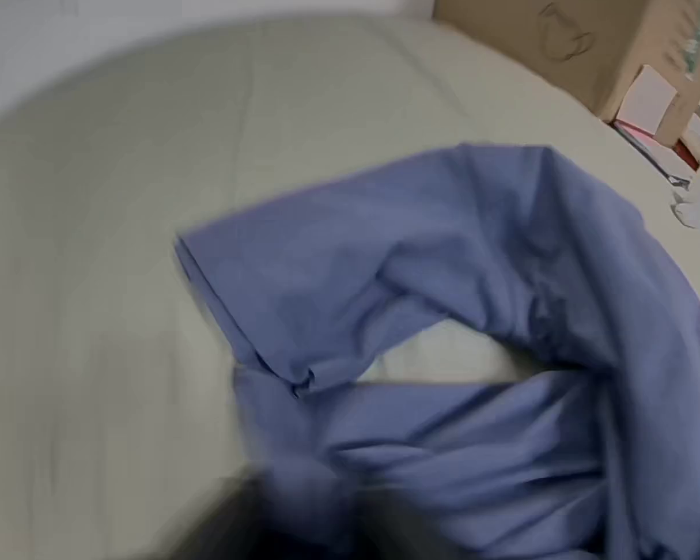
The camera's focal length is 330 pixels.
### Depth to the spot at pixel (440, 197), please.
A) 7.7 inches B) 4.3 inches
A

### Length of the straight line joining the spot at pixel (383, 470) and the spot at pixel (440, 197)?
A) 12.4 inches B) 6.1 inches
B

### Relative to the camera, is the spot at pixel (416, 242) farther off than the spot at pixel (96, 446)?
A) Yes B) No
A

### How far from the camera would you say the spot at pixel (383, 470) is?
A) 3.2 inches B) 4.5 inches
B

